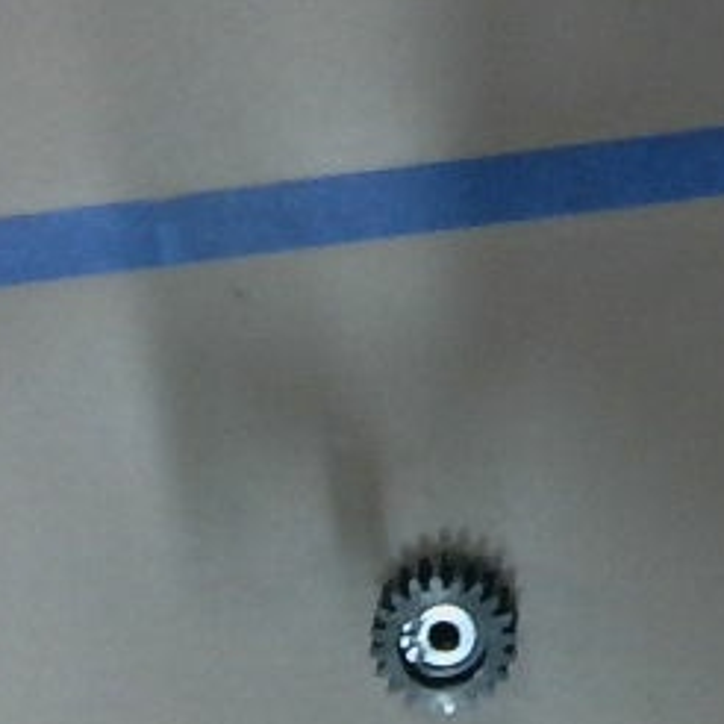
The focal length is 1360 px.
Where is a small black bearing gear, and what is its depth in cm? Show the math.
Location: (448, 607)
Opposite edges: (409, 701), (486, 548)
Apparent size = √((486 − 409)² + (701 − 548)²) = 171 px
True size ≈ 2.5 cm
Distance = focal length × true size ÷ apparent size = 1360 × 2.5 ÷ 171 = 19.9 cm
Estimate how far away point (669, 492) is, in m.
0.206
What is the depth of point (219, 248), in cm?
19.7
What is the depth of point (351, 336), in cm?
20.0
